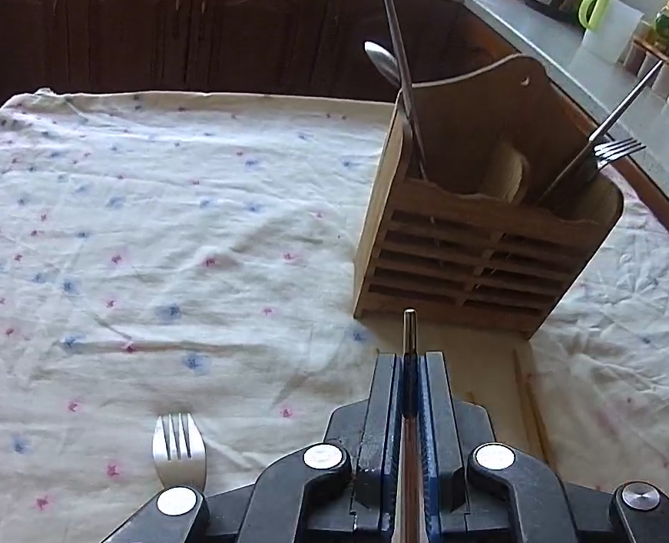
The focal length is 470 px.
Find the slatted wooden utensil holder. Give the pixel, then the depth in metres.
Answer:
[481, 256], 0.284 metres

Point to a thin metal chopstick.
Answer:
[409, 518]

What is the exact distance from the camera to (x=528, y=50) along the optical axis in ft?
2.749

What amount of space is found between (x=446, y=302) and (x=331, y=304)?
3.15 inches

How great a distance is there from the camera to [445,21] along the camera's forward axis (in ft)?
3.733

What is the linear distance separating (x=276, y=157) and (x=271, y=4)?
0.858 metres

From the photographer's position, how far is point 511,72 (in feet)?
0.857

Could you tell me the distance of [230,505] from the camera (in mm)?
72

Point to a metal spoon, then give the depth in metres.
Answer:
(383, 62), 0.247 metres

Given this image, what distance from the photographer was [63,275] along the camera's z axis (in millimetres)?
298

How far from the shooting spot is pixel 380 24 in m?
1.146

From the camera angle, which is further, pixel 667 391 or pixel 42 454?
pixel 667 391

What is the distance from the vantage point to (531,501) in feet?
0.210

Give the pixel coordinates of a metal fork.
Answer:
(612,147)

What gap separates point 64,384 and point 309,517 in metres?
0.240

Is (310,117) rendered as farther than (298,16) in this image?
No

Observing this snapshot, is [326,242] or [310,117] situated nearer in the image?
[326,242]

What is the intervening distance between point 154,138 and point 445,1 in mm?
1005

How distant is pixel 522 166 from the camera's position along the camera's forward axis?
244 millimetres

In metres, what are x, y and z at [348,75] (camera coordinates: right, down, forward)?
(0.028, -0.547, 1.255)

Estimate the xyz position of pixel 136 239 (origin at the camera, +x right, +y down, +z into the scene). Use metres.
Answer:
(-0.150, -0.022, 0.336)
